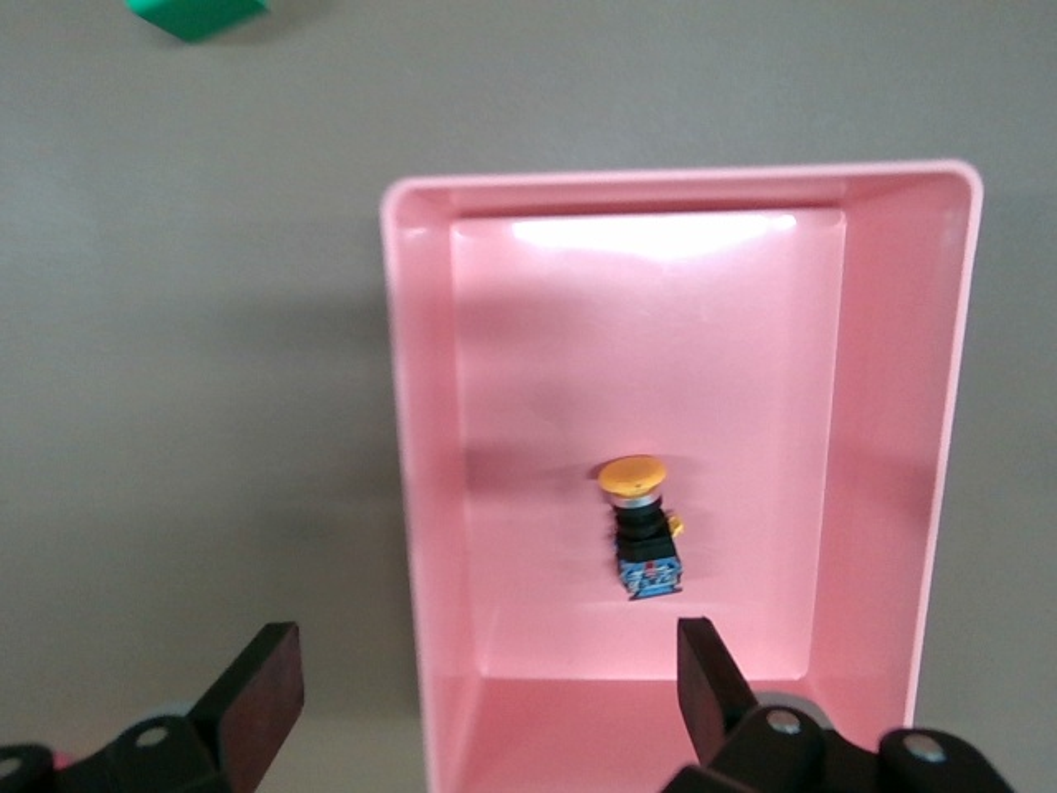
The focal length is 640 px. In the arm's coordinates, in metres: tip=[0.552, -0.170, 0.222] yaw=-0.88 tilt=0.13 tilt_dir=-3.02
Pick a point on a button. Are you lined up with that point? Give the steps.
Button: at (639, 526)
Going straight down, the gripper lands at: (536, 415)
Gap right in the picture ≈ 0.062 m
Gap up in the picture ≈ -0.059 m
Picture right, in the arm's axes = (cos(yaw), sin(yaw)) = (cos(-0.88), sin(-0.88)) = (0.637, -0.771)
Picture up, in the arm's axes = (-sin(yaw), cos(yaw)) = (0.771, 0.637)
Move = gap right · picture right + gap up · picture up = 0.062 · (0.637, -0.771) + (-0.059) · (0.771, 0.637) = (-0.006, -0.085) m
Goal = tip + move = (0.552, -0.170) + (-0.006, -0.085) = (0.546, -0.255) m
Distance to move = √((-0.006)² + (-0.085)²) = 0.085 m
Lined up (within 0.02 m)? 0.085 ≥ 0.02, so no
